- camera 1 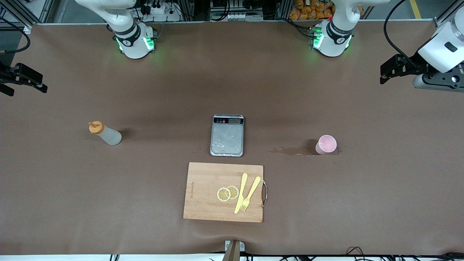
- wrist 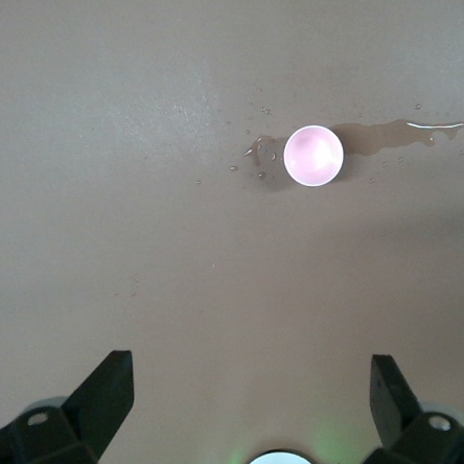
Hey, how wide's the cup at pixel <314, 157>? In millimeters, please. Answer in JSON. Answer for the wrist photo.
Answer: {"value_mm": 78}
